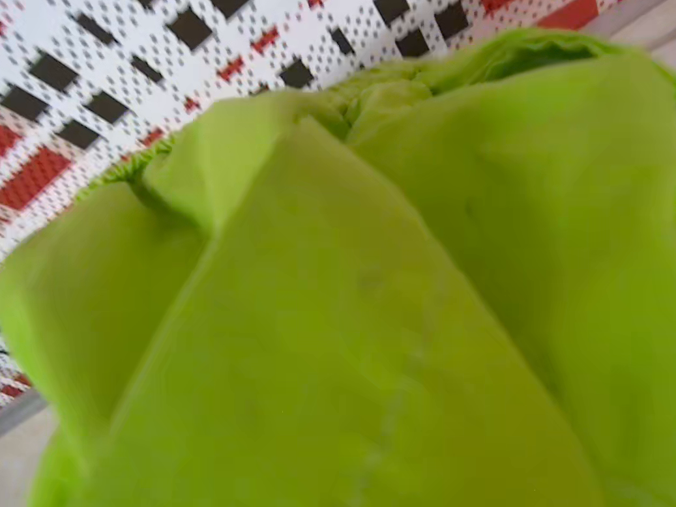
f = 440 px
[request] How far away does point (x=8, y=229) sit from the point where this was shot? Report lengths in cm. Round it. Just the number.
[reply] 37
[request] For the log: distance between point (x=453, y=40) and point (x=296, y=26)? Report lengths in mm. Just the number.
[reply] 113
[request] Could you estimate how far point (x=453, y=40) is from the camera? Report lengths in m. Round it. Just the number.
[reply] 0.32
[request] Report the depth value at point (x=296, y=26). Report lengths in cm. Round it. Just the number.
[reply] 29
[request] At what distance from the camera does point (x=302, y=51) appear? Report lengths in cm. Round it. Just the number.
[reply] 31
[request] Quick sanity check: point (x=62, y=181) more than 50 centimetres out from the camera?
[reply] no
